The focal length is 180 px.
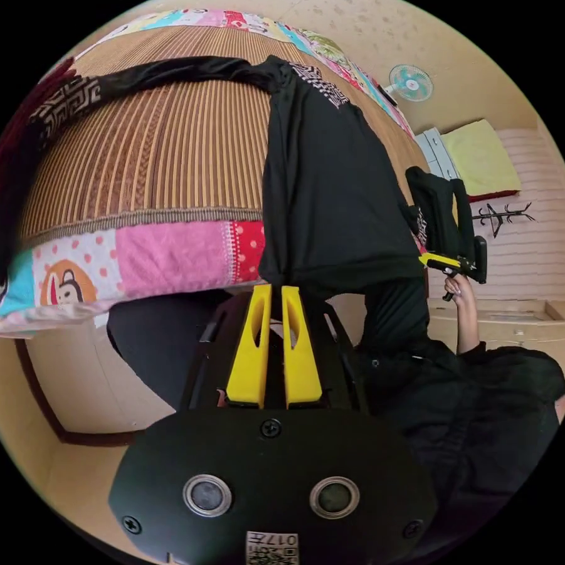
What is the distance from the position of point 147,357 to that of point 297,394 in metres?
0.186

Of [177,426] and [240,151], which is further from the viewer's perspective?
[240,151]

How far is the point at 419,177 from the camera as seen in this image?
537 millimetres

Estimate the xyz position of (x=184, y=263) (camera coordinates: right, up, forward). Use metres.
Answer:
(-0.104, 0.021, 0.171)

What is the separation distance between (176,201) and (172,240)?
1.72 inches

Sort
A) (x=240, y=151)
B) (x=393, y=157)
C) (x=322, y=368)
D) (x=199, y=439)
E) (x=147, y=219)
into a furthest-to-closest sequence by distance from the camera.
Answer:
1. (x=393, y=157)
2. (x=240, y=151)
3. (x=147, y=219)
4. (x=322, y=368)
5. (x=199, y=439)

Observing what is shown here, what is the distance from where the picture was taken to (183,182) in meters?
0.165

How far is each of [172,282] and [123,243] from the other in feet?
0.218

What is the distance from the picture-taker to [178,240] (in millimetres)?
162

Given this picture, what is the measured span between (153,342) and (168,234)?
0.117 m

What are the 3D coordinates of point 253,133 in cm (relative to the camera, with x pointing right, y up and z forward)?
(-4.2, 22.5, 21.3)

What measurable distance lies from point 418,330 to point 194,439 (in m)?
0.659

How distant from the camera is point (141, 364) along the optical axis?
5.96 inches

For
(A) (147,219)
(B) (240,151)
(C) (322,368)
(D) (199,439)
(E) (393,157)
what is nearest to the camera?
(D) (199,439)

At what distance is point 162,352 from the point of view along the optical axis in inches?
6.18

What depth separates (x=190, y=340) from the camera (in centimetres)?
17.2

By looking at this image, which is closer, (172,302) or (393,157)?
(172,302)

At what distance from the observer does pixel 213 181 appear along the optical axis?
178mm

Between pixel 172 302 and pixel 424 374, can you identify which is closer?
pixel 172 302

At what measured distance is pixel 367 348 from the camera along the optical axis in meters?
0.530

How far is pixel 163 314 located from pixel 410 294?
0.684m

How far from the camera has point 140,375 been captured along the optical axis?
0.513 ft

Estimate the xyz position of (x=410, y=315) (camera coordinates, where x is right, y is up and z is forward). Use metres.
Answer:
(0.430, -0.103, 0.499)
